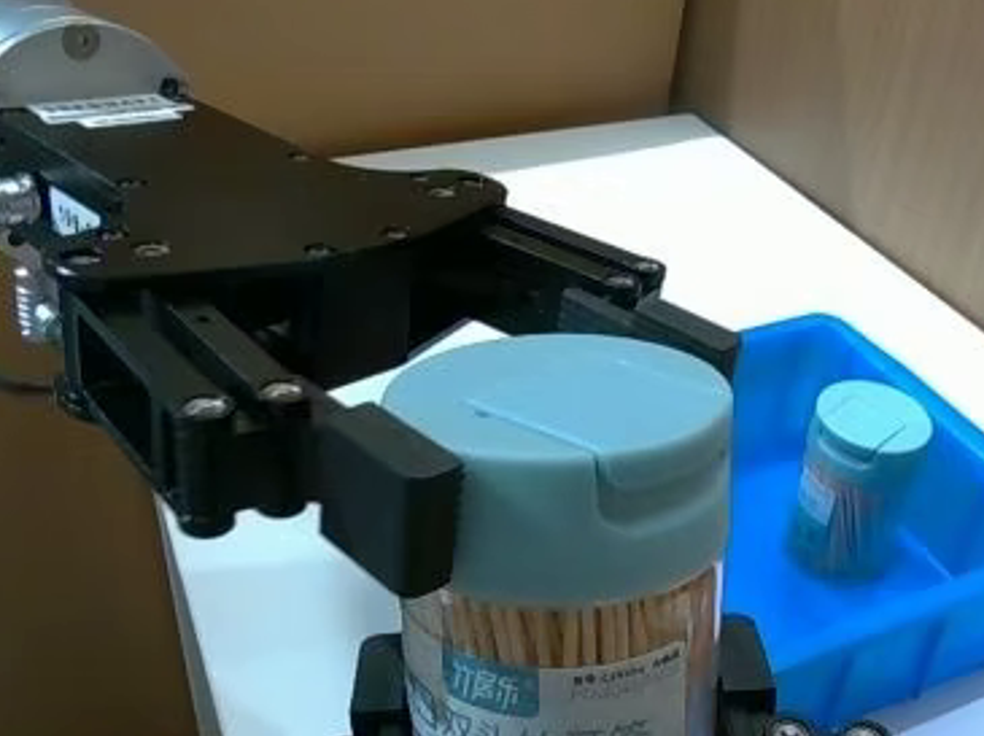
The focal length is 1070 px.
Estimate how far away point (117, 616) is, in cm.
92.1
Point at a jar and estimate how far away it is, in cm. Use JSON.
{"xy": [559, 661], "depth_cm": 12.7}
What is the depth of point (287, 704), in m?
0.411
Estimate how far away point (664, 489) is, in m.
0.124
